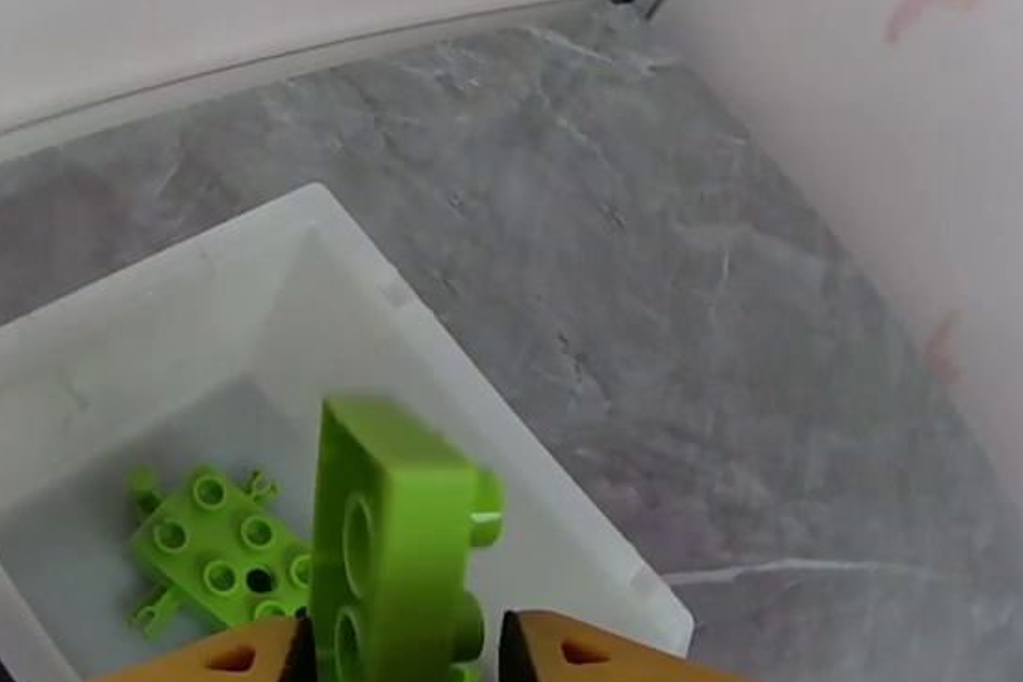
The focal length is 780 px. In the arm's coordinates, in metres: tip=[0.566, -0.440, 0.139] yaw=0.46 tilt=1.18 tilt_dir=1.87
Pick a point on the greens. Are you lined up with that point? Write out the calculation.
Greens: pixel (221, 553)
Where the gripper would land if lowered straight down: (429, 640)
Offset right in the image ≈ -0.013 m
Offset up in the image ≈ 0.038 m
Image right, in the arm's axes = (cos(yaw), sin(yaw)) = (cos(0.46), sin(0.46)) = (0.896, 0.444)
Image up, in the arm's axes = (-sin(yaw), cos(yaw)) = (-0.444, 0.896)
Move = offset right * image right + offset up * image up = -0.013 * (0.896, 0.444) + 0.038 * (-0.444, 0.896) = (-0.029, 0.028) m
New position = tip + move = (0.566, -0.440) + (-0.029, 0.028) = (0.537, -0.412) m
Length of the move = sqrt((-0.029)^2 + 0.028^2) = 0.040 m
Lined up (within 0.02 m)? 0.040 >= 0.02, so no
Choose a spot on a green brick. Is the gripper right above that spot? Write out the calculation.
Green brick: pixel (395, 542)
Where the gripper would land if lowered straight down: (429, 640)
Offset right in the image ≈ -0.015 m
Offset up in the image ≈ 0.003 m
Image right, in the arm's axes = (cos(yaw), sin(yaw)) = (cos(0.46), sin(0.46)) = (0.896, 0.444)
Image up, in the arm's axes = (-sin(yaw), cos(yaw)) = (-0.444, 0.896)
Move = offset right * image right + offset up * image up = -0.015 * (0.896, 0.444) + 0.003 * (-0.444, 0.896) = (-0.015, -0.004) m
New position = tip + move = (0.566, -0.440) + (-0.015, -0.004) = (0.551, -0.444) m
Length of the move = sqrt((-0.015)^2 + (-0.004)^2) = 0.016 m
Lined up (within 0.02 m)? 0.016 < 0.02, so yes
